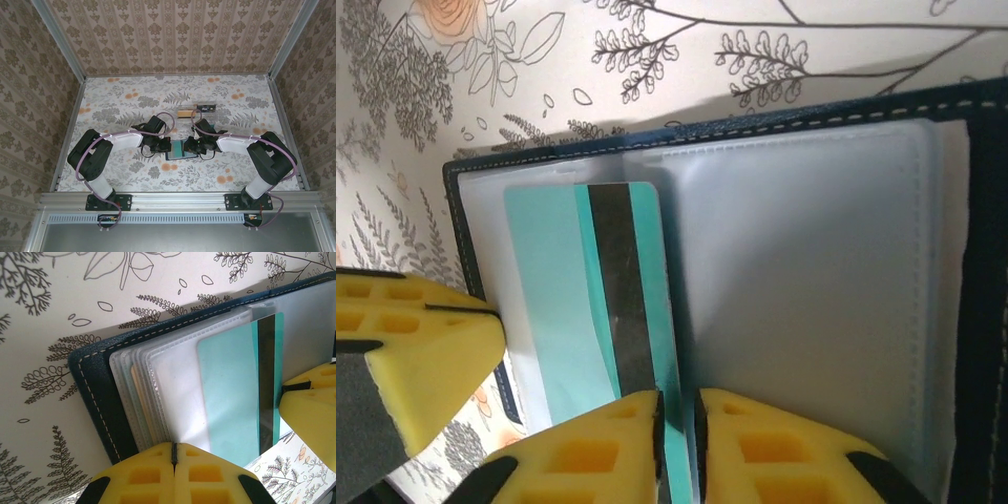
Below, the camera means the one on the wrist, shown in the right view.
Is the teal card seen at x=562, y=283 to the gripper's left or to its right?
left
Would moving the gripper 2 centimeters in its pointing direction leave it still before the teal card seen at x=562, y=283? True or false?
True
